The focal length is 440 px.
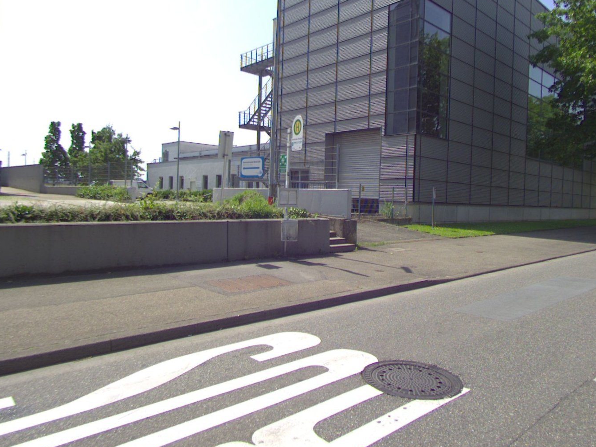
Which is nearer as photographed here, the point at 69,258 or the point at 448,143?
the point at 69,258

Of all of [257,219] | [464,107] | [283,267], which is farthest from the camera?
[464,107]

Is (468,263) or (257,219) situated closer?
(257,219)

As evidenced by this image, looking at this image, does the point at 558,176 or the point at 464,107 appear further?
the point at 558,176

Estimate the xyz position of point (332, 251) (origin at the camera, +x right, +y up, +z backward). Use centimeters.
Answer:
(90, -69, -1149)

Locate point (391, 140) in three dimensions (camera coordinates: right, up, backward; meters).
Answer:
(4.82, 4.13, -22.65)

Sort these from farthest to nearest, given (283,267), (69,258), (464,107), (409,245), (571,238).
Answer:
(464,107), (571,238), (409,245), (283,267), (69,258)

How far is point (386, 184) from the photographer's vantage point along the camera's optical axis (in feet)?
75.6

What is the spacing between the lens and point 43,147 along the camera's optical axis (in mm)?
70632

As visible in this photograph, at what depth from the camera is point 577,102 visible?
2428 centimetres

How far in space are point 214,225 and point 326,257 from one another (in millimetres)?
2827

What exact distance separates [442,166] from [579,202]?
23831mm

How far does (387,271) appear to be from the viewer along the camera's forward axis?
29.7 feet

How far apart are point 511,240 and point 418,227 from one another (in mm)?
3874

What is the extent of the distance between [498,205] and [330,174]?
36.4 ft

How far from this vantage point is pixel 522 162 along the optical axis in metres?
30.7

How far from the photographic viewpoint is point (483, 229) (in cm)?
1990

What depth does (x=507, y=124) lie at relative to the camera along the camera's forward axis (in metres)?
28.7

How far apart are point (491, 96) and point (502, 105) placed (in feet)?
5.48

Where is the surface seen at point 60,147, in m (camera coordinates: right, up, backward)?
(-39.31, 12.17, -70.90)

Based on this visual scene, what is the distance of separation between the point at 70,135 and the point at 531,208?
7014cm

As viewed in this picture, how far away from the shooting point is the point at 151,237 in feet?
26.3

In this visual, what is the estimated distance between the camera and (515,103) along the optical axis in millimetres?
29370
